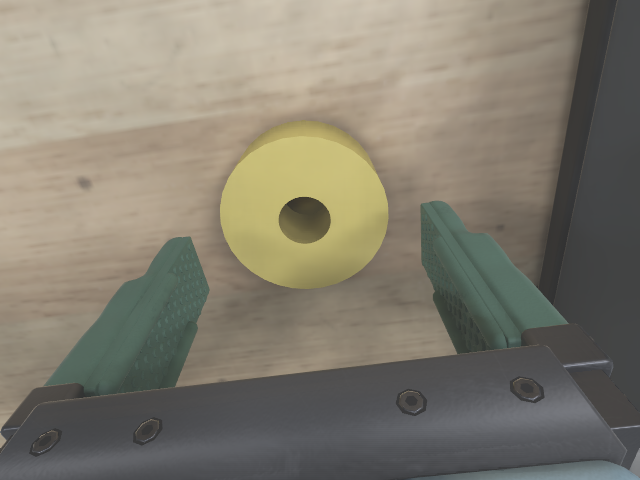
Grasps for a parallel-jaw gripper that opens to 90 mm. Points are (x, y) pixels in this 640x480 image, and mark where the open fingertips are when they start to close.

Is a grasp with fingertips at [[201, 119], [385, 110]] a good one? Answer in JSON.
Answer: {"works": false, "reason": "slips"}

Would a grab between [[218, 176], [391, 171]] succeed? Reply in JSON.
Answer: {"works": true}

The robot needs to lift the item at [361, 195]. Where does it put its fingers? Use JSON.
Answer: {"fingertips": [[220, 180], [390, 193]]}

